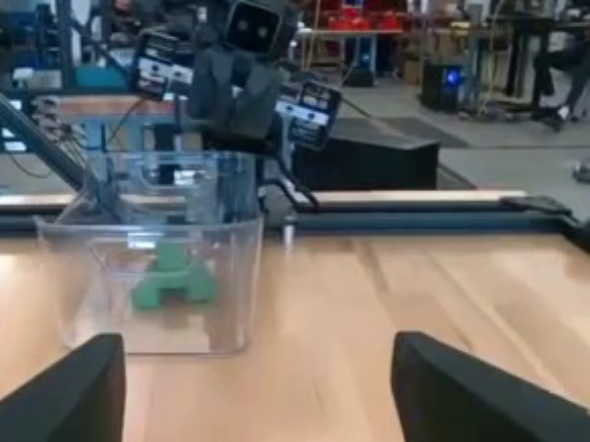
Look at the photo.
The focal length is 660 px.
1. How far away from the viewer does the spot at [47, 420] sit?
6.7 centimetres.
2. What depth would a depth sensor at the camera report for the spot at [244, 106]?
54.5 centimetres.
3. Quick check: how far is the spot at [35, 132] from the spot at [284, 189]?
28.9 centimetres.
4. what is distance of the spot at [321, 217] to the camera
76.8 centimetres.
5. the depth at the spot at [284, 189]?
76.1 centimetres.
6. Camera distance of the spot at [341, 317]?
55.4 centimetres.
